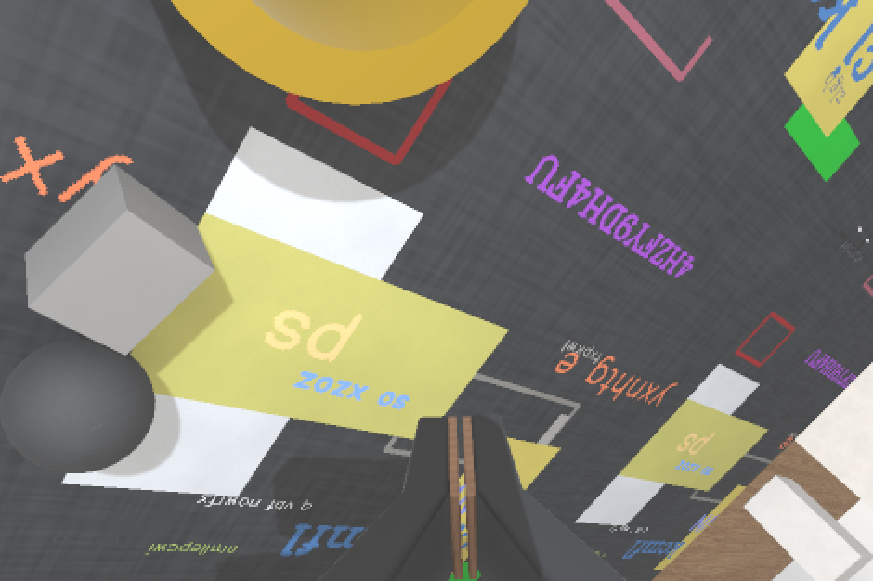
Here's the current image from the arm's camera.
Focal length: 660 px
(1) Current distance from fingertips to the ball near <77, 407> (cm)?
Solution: ~13.8 centimeters
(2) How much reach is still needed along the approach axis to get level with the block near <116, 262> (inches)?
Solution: ~3.3 inches
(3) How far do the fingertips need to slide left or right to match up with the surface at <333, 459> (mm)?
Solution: Left: 58 millimeters
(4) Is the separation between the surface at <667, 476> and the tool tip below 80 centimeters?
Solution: Yes
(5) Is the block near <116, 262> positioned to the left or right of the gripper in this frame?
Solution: Left
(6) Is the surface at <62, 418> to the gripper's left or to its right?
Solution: Left
